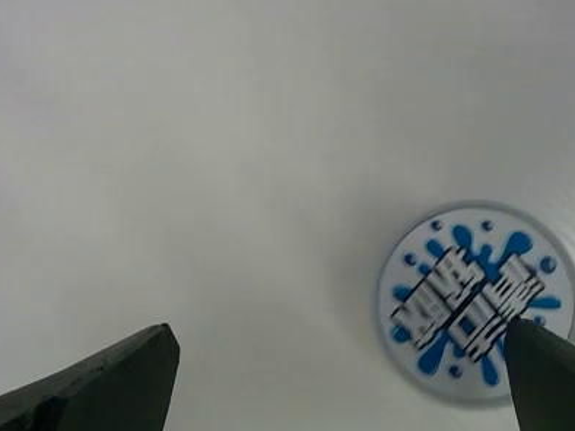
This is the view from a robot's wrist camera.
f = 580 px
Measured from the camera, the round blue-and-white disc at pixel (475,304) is 17.2 cm away.
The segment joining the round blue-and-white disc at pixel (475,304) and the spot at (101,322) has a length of 18.2 cm.
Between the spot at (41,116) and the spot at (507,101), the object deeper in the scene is the spot at (41,116).
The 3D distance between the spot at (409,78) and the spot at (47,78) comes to 17.7 cm.
